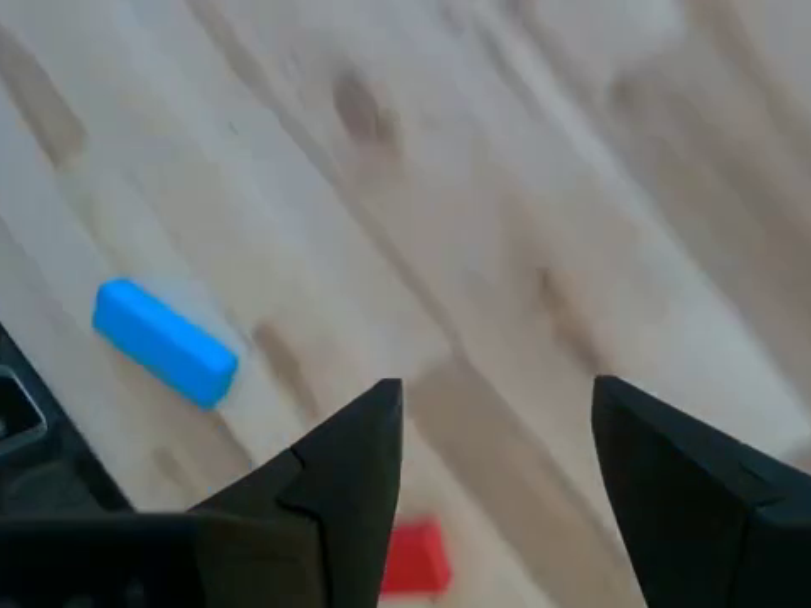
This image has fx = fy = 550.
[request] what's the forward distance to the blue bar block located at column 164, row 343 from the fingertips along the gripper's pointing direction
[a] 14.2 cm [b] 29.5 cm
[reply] a
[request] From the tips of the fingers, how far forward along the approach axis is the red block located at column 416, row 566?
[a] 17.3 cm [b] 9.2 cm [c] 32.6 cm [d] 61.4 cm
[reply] b
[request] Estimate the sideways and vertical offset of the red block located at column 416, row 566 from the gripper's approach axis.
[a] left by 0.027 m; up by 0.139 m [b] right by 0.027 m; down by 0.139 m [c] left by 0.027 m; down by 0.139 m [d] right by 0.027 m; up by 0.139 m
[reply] c
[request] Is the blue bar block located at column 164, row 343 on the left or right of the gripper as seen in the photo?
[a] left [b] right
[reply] a
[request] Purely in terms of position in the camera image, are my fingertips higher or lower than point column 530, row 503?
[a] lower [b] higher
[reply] b
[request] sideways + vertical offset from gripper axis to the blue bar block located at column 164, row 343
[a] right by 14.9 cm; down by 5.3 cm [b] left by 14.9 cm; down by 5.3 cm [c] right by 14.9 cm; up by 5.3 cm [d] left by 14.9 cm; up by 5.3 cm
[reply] b
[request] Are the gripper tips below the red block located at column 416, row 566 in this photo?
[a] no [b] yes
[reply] a
